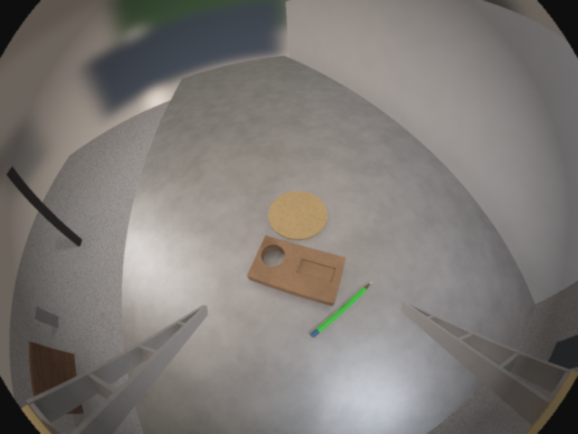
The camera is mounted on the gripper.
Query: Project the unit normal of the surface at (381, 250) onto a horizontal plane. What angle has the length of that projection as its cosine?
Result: 90 deg
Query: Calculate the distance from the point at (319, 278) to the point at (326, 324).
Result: 64 millimeters
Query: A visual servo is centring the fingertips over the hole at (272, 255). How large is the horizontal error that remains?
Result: 118 millimeters
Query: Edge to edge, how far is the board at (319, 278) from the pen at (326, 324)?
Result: 10 millimeters
